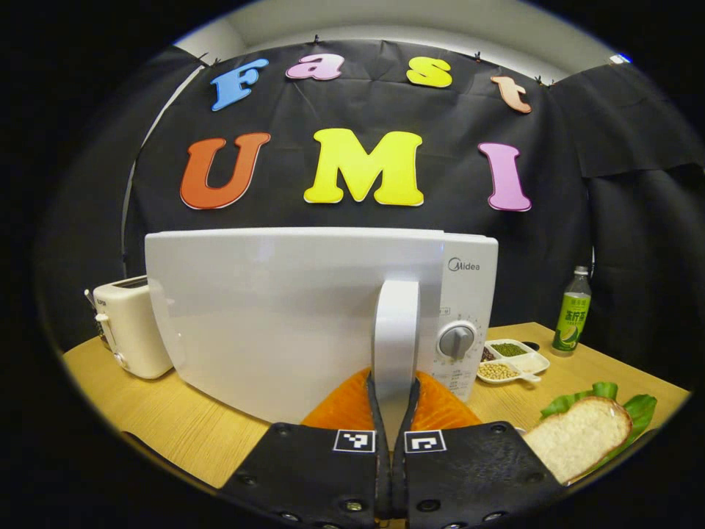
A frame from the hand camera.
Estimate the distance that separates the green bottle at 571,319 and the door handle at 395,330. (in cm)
39.3 cm

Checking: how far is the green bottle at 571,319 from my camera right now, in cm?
26.3 cm

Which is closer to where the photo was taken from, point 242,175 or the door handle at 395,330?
the door handle at 395,330

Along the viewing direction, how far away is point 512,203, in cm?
57.1 cm

